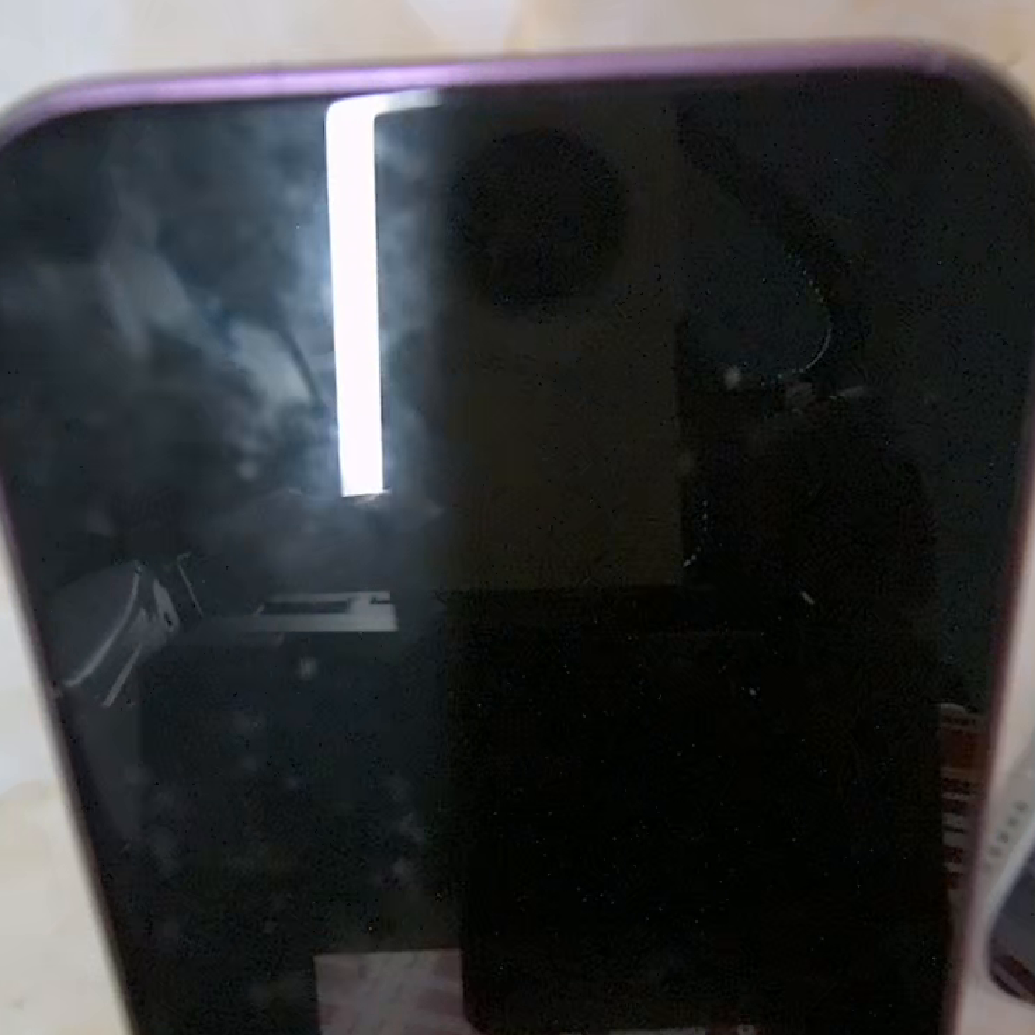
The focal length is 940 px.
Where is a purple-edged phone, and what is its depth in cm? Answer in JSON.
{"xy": [513, 393], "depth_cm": 6.8}
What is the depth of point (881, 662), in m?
0.07
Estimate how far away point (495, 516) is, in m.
0.07
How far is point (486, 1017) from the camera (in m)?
0.08
